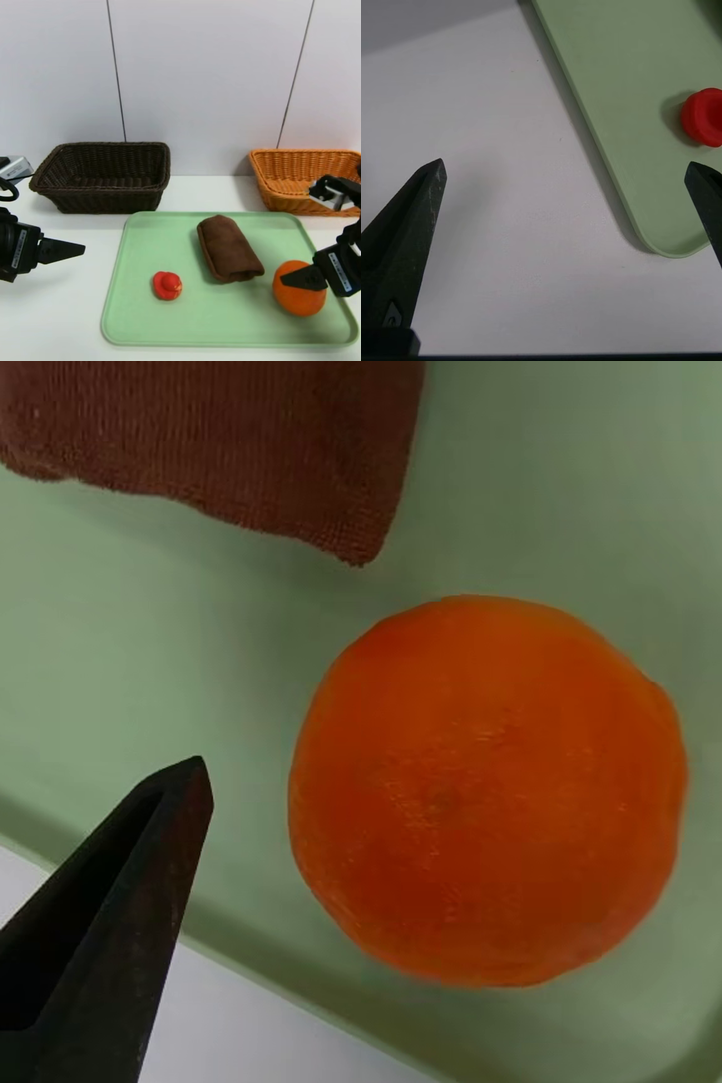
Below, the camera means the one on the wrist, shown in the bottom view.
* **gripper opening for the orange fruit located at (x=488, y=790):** 7 centimeters
